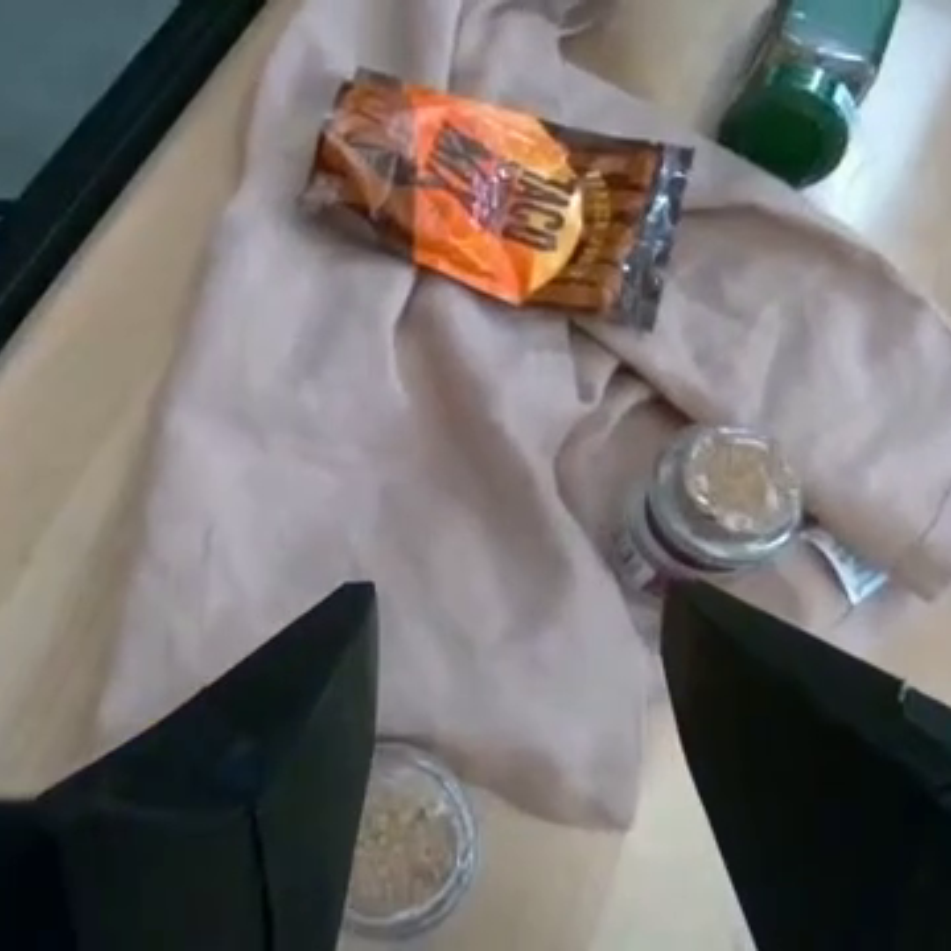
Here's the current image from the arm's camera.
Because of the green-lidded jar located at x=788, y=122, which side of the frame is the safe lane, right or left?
left
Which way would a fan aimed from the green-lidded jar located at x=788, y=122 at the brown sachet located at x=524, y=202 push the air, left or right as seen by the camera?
left
